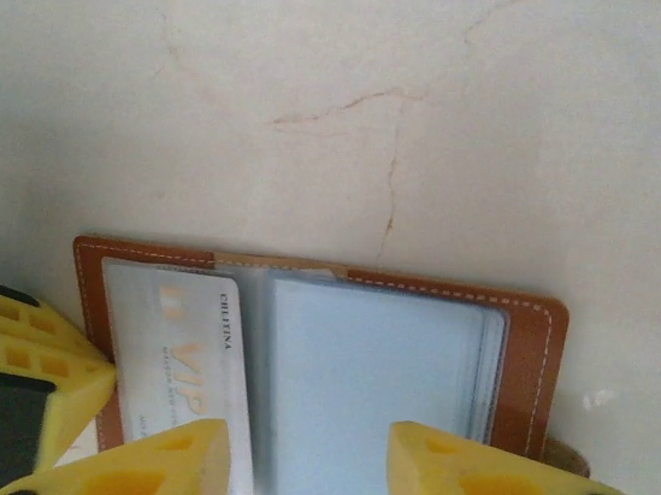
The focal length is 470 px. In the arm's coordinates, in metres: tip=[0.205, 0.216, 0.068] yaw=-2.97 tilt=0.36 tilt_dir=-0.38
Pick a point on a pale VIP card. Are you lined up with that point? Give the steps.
Pale VIP card: pixel (178, 358)
Spot straight below the gripper: (360, 344)
Error right in the picture ≈ -0.061 m
Error up in the picture ≈ -0.013 m
Picture right, in the arm's axes = (cos(yaw), sin(yaw)) = (cos(-2.97), sin(-2.97)) = (-0.985, -0.171)
Picture up, in the arm's axes = (-sin(yaw), cos(yaw)) = (0.171, -0.985)
Move = error right * picture right + error up * picture up = -0.061 * (-0.985, -0.171) + (-0.013) * (0.171, -0.985) = (0.058, 0.023) m
Target = tip + move = (0.205, 0.216) + (0.058, 0.023) = (0.263, 0.239) m
Distance to move = sqrt(0.058^2 + 0.023^2) = 0.062 m
Lined up (within 0.02 m)? 0.062 >= 0.02, so no
